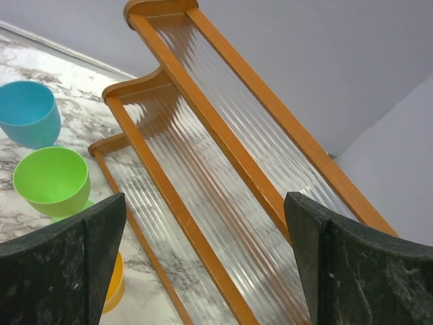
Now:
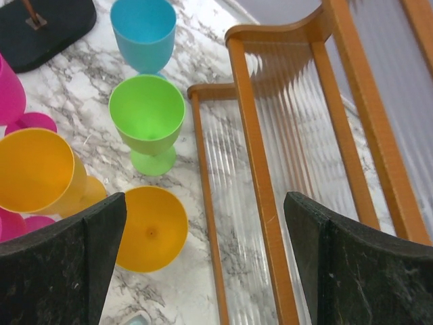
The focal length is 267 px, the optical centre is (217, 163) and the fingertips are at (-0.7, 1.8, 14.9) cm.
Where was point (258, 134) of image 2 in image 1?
[157, 166]
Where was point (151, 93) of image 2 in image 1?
[52, 162]
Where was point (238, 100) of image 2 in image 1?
[131, 144]
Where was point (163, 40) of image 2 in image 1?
[48, 115]
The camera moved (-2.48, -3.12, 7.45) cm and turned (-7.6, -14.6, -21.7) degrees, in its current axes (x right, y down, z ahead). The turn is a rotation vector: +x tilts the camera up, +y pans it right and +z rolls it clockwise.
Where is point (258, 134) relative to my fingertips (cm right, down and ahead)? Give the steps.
Match in image 1: (157, 166)
Lens distortion: small
Without the rotation = (157, 166) rotated by (7.6, 14.6, 21.7) degrees = (234, 122)
Parallax in x = 234 - 258 = -24 px
Pixels from centre = 234 - 217 = 17 px
Depth = (focal length * move right - pixels from centre * move ahead) / parallax = (267 * (-2.48) - 17 * 7.45) / (-24) = (-662.16 - 126.65) / (-24) = -788.81 / (-24) = 32.9 cm
Right of the camera = (x - centre x) * depth / focal length = (258 - 217) * 32.9 / 267 = 5.1 cm
Down from the camera = (y - centre y) * depth / focal length = (134 - 163) * 32.9 / 267 = -3.6 cm
Offset = (right, down, depth) - fingertips = (5.1, -3.6, 32.9) - (-0.7, 1.8, 14.9) = (5.8, -5.4, 18.0) cm
If I closed now, would that point be between the fingertips? no
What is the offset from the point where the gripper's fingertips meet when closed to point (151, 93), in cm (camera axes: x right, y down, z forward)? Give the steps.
Match in image 1: (52, 162)
Lens distortion: small
Without the rotation = (52, 162) rotated by (7.6, 14.6, 21.7) degrees = (148, 85)
Parallax in y = 85 - 93 = -8 px, too small to triangulate
Depth ~ 33.2 cm
Right of the camera = (x - centre x) * depth / focal length = (151 - 217) * 33.2 / 267 = -8.2 cm
Down from the camera = (y - centre y) * depth / focal length = (93 - 163) * 33.2 / 267 = -8.7 cm
Offset = (right, down, depth) - fingertips = (-8.2, -8.7, 33.2) - (-0.7, 1.8, 14.9) = (-7.5, -10.5, 18.3) cm
If I closed now, would that point be between the fingertips? no
